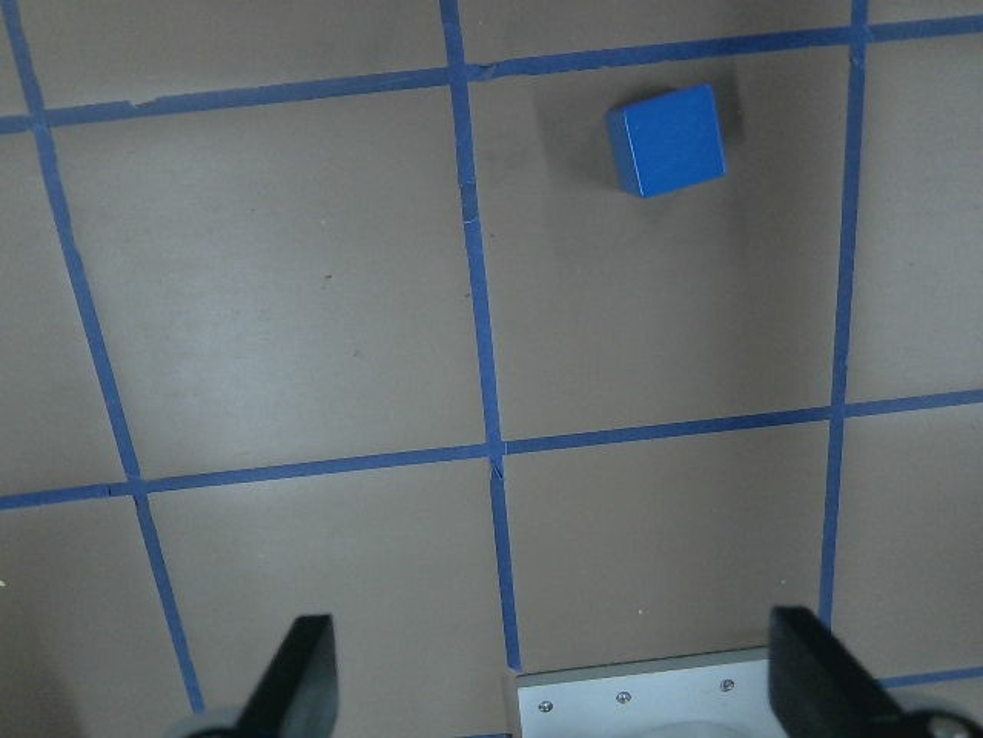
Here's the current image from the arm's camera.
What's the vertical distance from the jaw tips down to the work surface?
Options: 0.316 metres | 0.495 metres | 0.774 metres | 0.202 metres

0.316 metres

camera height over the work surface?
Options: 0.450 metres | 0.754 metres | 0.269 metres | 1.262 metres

0.450 metres

